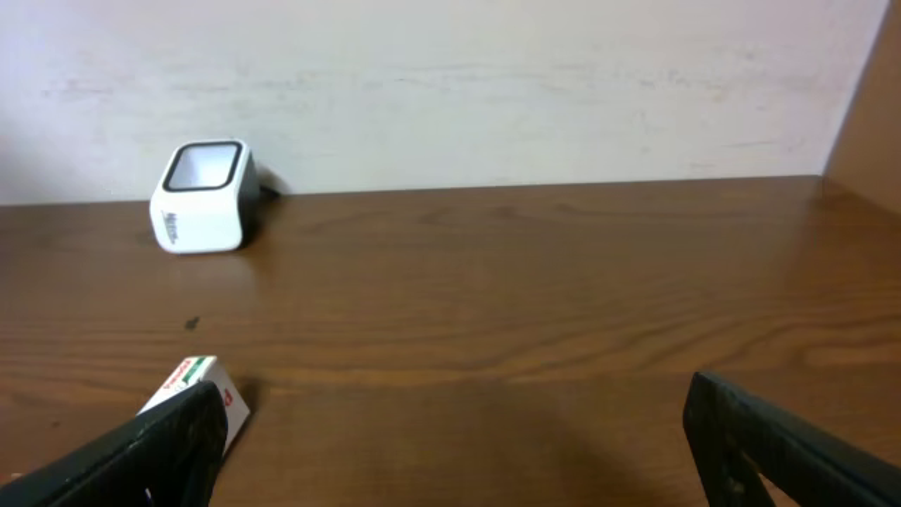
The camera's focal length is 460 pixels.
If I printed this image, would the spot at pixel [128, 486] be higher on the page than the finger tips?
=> No.
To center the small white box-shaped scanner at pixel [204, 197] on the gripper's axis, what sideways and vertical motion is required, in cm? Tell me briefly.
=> Move 24.7 centimeters to the left and 7.0 centimeters down.
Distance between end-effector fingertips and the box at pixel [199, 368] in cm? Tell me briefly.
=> The gap is 22.5 centimeters.
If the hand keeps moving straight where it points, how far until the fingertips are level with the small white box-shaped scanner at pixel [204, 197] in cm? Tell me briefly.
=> 36.7 centimeters or so.
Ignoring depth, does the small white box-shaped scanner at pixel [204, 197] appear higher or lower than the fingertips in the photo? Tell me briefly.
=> In the photo, the small white box-shaped scanner at pixel [204, 197] appears higher than the fingertips.
